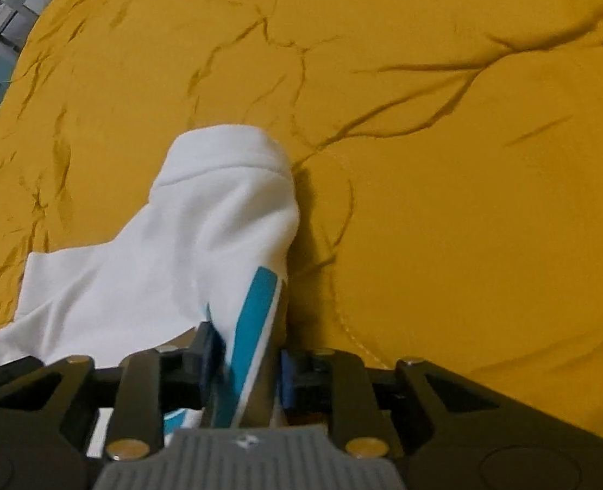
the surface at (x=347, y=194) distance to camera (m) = 0.188
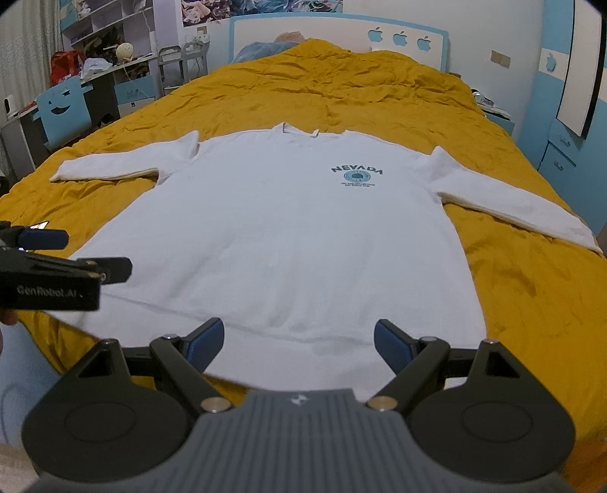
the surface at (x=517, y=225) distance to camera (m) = 0.400
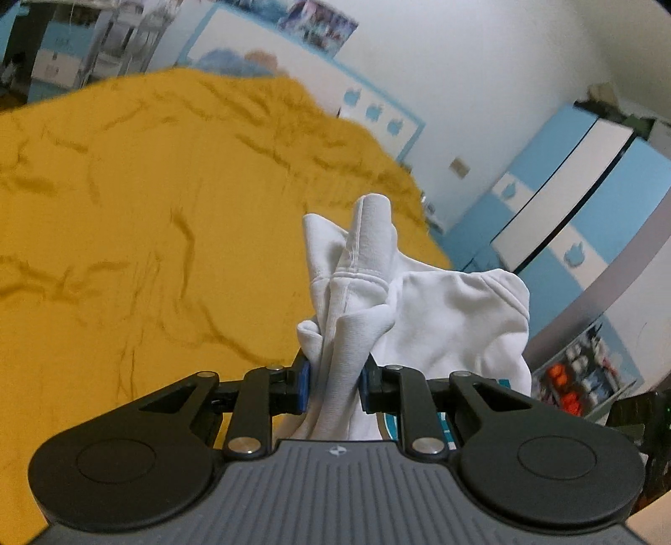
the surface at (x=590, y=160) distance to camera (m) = 1.440
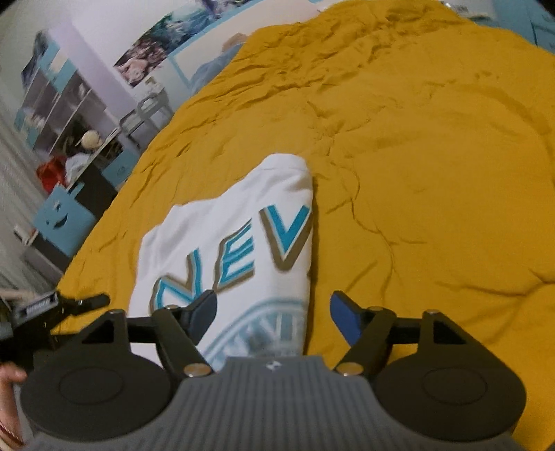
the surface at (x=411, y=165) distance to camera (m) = 0.243
